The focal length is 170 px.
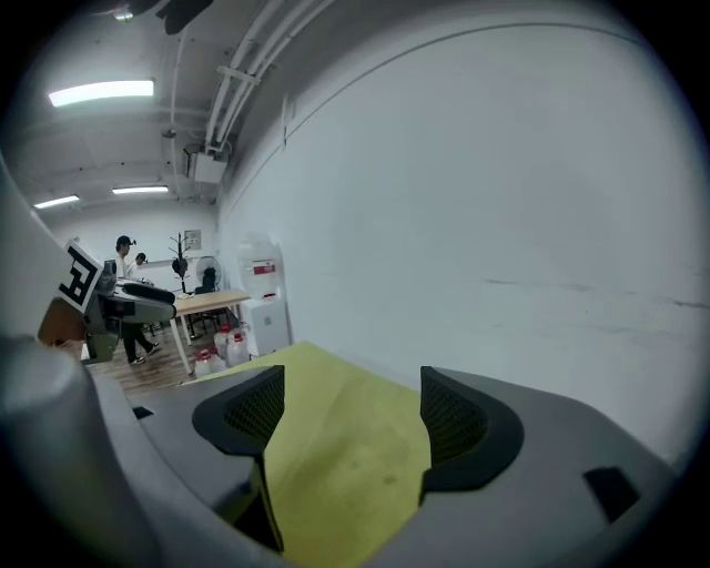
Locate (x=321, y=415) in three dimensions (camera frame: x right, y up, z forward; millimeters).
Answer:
(-77, -317, 342)

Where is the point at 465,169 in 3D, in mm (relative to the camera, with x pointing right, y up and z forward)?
(348, 359, 401)

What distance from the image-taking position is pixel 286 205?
3.570 ft

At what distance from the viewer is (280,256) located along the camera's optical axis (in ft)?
4.016

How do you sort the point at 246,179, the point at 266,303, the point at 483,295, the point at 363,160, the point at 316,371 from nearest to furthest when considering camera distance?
the point at 483,295, the point at 316,371, the point at 363,160, the point at 266,303, the point at 246,179

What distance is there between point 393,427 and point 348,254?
662mm

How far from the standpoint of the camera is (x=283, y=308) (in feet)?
4.087

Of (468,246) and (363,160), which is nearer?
(468,246)

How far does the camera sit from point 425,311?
22.04 inches

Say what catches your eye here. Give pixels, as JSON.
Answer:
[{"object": "person", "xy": [123, 261]}]

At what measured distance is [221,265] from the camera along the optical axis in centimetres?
359.5

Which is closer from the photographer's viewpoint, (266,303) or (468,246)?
(468,246)

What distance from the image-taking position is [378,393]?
41.7cm

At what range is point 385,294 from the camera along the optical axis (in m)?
0.663

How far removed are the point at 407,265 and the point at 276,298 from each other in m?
1.029

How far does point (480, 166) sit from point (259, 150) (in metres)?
2.110

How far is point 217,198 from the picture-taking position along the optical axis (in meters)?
3.331

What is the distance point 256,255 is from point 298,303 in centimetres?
46.9
